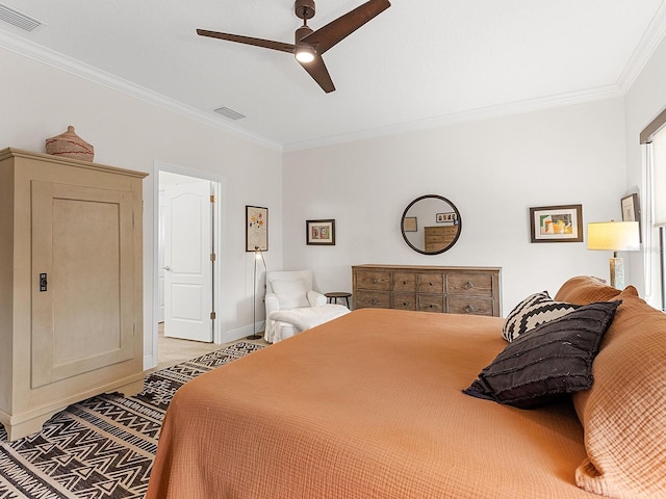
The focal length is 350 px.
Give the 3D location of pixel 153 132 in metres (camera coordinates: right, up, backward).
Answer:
(-1.87, 1.22, -3.66)

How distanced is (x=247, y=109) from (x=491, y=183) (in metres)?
2.92

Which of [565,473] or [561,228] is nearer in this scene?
[565,473]

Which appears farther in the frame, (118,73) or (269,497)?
(118,73)

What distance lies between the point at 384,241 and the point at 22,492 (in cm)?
387

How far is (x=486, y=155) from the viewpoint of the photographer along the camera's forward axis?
406cm

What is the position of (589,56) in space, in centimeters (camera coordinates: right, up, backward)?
(214, 161, -294)

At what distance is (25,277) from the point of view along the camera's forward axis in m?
2.32

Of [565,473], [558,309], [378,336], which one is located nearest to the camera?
[565,473]

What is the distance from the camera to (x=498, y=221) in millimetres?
4004

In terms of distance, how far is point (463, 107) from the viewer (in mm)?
3967

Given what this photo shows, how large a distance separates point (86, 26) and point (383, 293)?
3533 millimetres

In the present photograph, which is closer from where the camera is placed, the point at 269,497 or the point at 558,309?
the point at 269,497

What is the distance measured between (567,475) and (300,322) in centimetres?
319

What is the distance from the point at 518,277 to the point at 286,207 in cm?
331

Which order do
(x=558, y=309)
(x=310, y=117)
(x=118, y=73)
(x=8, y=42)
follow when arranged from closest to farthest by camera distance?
1. (x=558, y=309)
2. (x=8, y=42)
3. (x=118, y=73)
4. (x=310, y=117)

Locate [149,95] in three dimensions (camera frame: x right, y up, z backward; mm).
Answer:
(-1855, 1561, -3555)

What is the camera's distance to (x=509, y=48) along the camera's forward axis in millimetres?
2779

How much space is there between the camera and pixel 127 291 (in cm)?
294

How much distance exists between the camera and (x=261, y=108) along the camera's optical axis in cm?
398

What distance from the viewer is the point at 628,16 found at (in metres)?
2.42

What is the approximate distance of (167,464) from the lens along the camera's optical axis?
125 centimetres

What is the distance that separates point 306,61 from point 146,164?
85.6 inches
